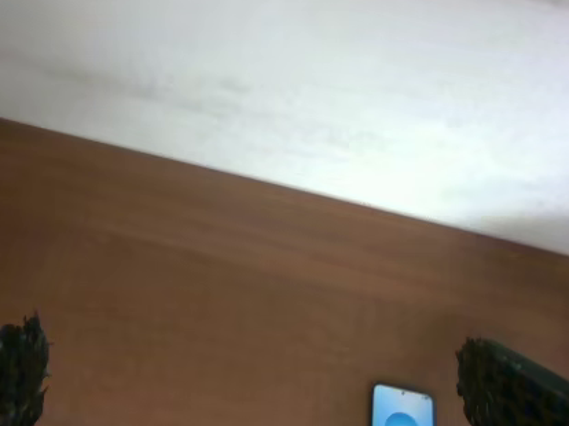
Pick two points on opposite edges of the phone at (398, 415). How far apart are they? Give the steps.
Actual size ≈ 7.4 cm
Edges: (373, 415), (433, 415)
Size in pixels = 433 - 373 = 60 px
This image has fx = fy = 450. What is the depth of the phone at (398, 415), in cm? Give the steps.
Depth = focal length × actual size / size in pixels = 450 × 7.4 / 60 = 55.5 cm
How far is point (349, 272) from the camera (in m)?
0.64
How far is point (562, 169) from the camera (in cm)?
57.2
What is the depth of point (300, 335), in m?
0.57
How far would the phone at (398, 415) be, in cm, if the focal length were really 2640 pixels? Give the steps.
Depth = focal length × actual size / size in pixels = 2640 × 7.4 / 60 = 325.6 cm
